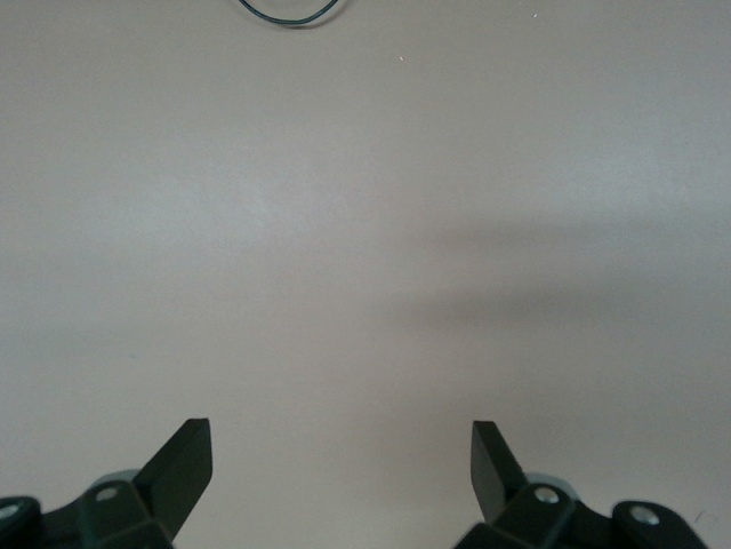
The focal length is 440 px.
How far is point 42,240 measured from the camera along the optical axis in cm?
58.4

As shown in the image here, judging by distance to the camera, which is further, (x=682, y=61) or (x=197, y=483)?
(x=682, y=61)

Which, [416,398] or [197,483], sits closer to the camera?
[197,483]

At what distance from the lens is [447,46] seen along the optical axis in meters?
0.532

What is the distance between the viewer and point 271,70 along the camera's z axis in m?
0.544

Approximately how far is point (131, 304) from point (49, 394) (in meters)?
0.179

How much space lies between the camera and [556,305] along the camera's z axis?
56.0cm

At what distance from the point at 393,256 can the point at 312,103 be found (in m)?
0.214

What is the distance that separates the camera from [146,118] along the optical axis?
0.557 metres

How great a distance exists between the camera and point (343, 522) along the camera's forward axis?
2.013 ft

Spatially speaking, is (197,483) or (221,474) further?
(221,474)

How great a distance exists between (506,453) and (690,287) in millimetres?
566

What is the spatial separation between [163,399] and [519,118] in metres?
0.590

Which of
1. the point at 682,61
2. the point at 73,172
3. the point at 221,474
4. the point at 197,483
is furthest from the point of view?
the point at 221,474

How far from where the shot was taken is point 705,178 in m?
0.530

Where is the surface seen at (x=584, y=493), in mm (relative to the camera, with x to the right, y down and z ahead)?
(296, 293, 605)

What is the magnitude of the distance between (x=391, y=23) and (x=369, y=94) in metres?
0.088

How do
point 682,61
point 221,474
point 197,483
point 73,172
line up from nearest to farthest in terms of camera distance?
1. point 197,483
2. point 682,61
3. point 73,172
4. point 221,474

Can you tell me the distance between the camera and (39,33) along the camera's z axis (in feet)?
1.818

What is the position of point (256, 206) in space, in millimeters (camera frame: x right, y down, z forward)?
(-143, -94, 564)

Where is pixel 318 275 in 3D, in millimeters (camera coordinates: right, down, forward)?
(-65, -7, 571)

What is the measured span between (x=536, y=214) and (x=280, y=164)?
12.78 inches

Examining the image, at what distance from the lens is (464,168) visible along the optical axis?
1.789 ft
